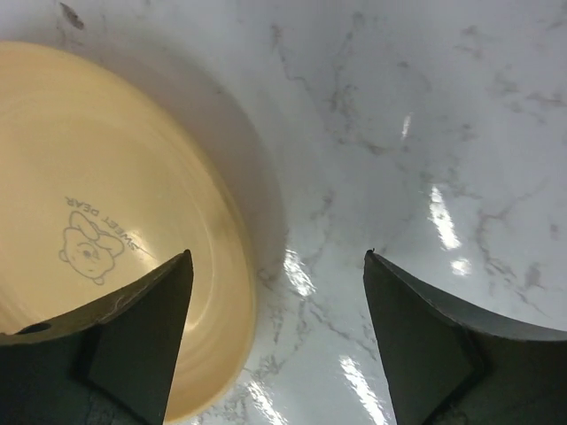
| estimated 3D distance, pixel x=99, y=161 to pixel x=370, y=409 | 19 centimetres. |
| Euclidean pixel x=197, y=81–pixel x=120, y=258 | 10 centimetres. |
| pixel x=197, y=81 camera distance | 15 centimetres. |
